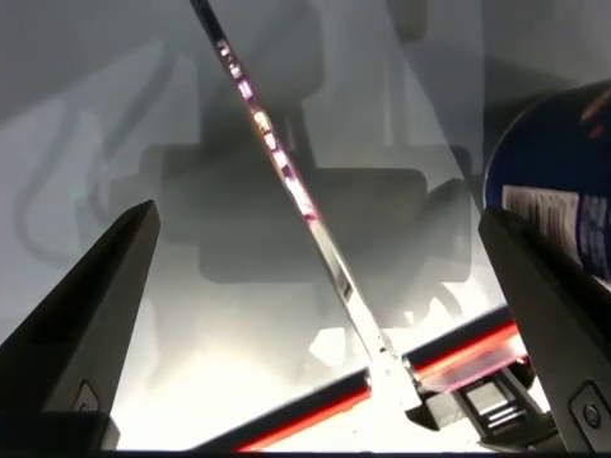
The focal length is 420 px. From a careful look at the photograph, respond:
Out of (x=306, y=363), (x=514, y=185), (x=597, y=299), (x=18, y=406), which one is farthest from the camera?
(x=306, y=363)

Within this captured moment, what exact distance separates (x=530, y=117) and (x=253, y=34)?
0.092 meters

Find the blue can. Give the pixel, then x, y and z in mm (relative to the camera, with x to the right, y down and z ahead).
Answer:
(610, 178), at (65, -11, 91)

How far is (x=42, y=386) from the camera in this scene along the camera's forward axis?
0.071 metres

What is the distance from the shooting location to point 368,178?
0.148 meters

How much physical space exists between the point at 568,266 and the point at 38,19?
175 mm

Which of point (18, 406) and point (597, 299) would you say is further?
point (597, 299)

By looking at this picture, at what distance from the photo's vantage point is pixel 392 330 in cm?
15.8

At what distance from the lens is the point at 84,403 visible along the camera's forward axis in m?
0.081

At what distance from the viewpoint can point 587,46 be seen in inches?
5.42

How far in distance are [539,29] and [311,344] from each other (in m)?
0.131

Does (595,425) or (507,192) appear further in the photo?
(507,192)

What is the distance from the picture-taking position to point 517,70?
5.54 inches

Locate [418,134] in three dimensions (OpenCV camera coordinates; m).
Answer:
(0.039, -0.032, 0.146)

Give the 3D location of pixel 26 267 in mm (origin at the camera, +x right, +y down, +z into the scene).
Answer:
(-102, 14, 149)

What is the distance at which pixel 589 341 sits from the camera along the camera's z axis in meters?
0.082

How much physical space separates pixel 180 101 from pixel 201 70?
0.013m

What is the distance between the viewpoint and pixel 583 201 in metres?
0.098
